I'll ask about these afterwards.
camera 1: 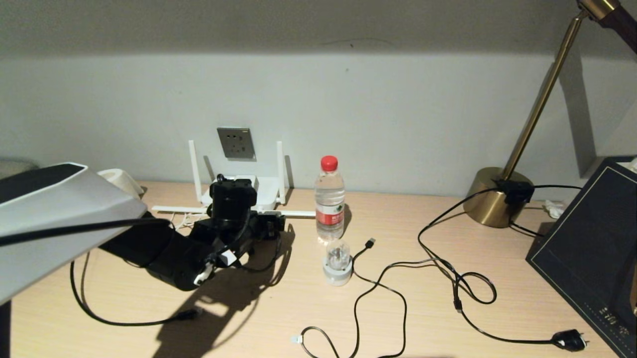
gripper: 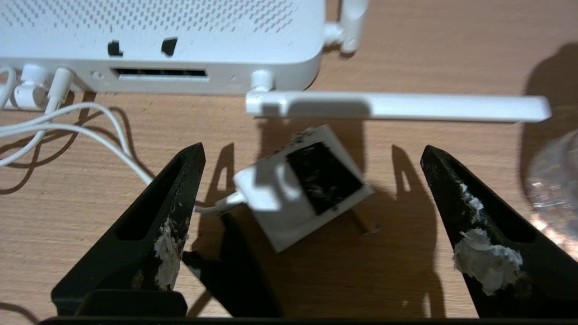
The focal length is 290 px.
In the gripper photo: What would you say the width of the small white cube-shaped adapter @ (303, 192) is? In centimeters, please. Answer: 5.5
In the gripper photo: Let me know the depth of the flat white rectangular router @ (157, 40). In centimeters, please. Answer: 15.4
